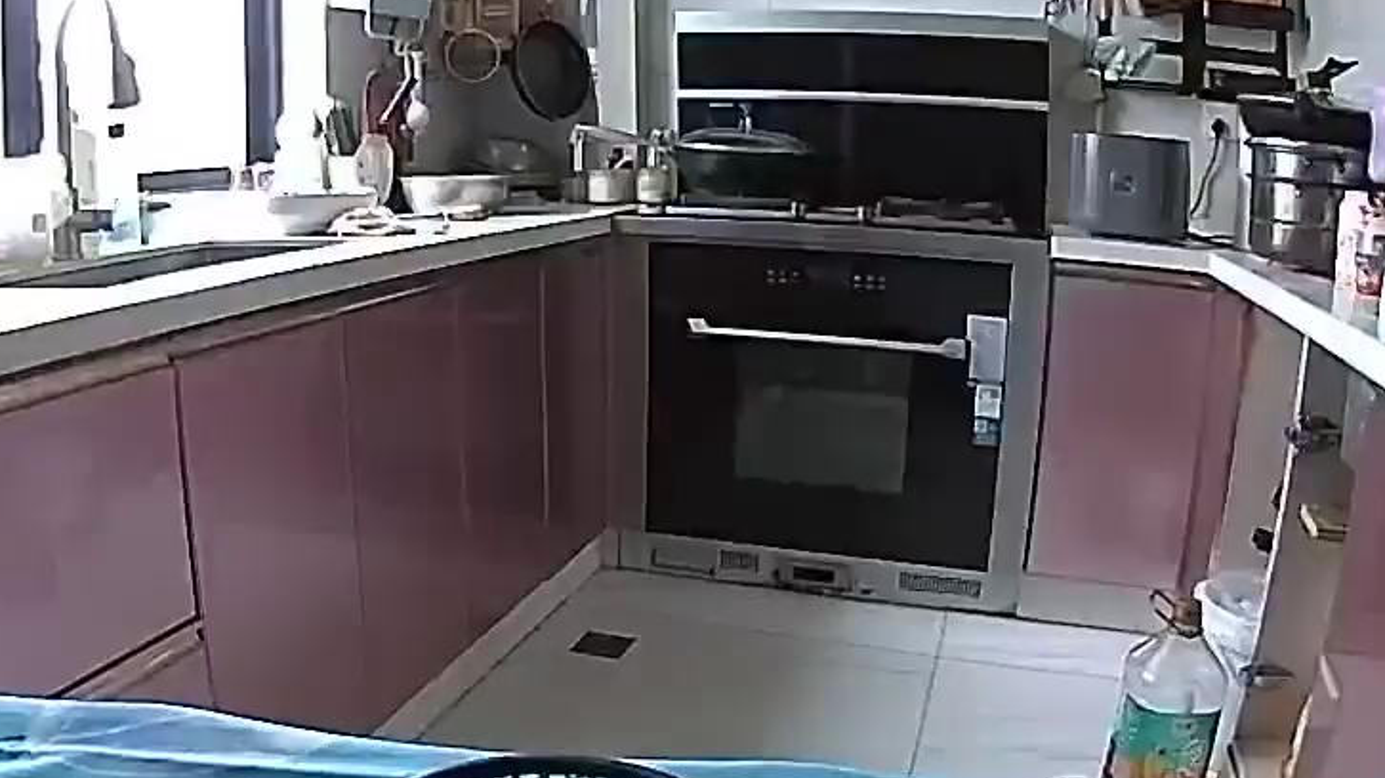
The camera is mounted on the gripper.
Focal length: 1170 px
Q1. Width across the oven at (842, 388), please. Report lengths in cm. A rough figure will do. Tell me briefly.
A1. 82 cm wide.

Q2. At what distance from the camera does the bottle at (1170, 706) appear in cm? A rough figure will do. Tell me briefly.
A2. 151 cm.

